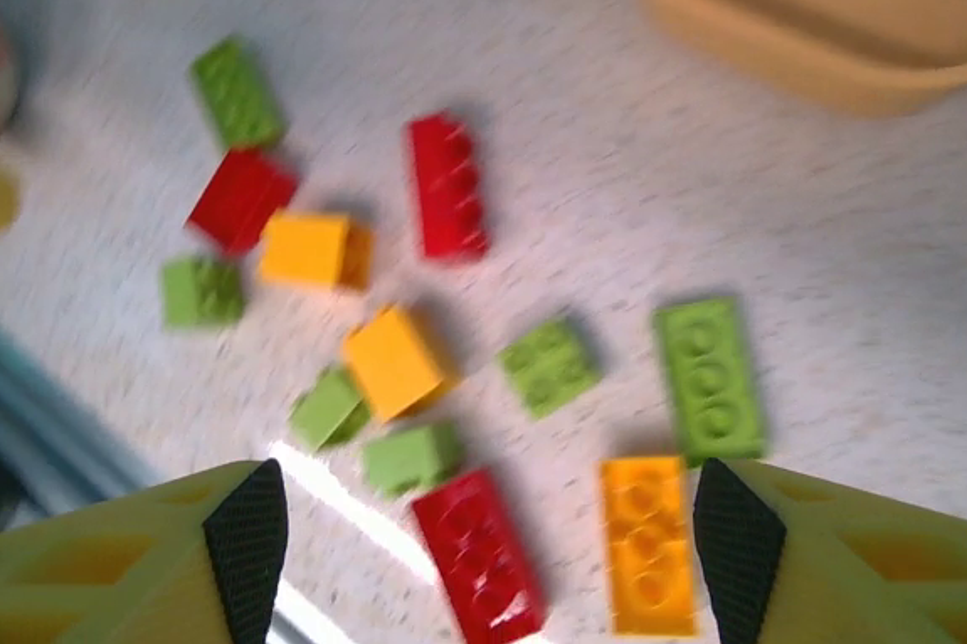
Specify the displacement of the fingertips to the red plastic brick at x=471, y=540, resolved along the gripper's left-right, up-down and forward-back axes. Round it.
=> 1 cm left, then 15 cm down, then 12 cm forward.
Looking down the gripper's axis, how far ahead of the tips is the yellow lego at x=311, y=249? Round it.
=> Approx. 19 cm.
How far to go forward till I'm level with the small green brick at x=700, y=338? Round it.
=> Approx. 15 cm.
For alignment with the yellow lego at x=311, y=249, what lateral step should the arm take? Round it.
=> 8 cm left.
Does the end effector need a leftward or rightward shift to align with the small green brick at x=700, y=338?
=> Right.
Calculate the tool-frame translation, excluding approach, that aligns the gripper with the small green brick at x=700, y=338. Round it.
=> 9 cm right, then 8 cm down.
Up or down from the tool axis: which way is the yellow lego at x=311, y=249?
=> Down.
